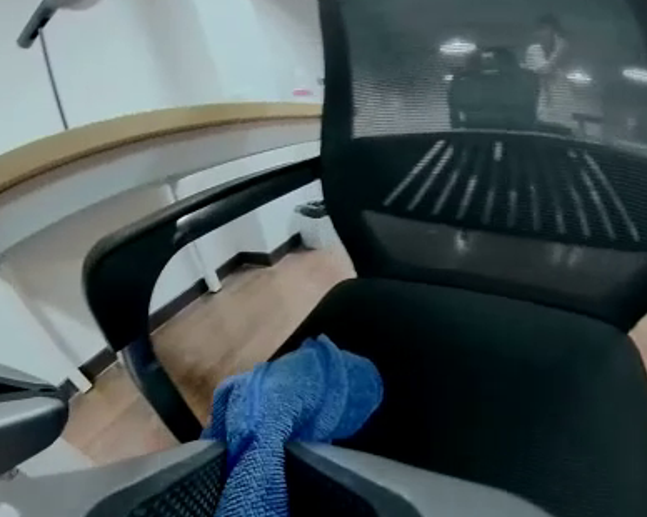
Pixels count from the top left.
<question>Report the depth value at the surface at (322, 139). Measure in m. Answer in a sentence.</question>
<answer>From the viewpoint of this photo, the surface at (322, 139) is 0.36 m away.</answer>
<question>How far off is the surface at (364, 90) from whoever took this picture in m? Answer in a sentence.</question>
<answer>Along the camera's viewing axis, the surface at (364, 90) is 0.34 m out.</answer>
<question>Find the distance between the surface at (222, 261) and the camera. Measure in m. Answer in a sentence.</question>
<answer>In camera coordinates, the surface at (222, 261) has a depth of 1.62 m.</answer>
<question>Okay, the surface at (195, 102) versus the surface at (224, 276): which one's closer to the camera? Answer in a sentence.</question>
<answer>The nearer to the camera, of the surface at (195, 102) and the surface at (224, 276), is the surface at (195, 102).</answer>
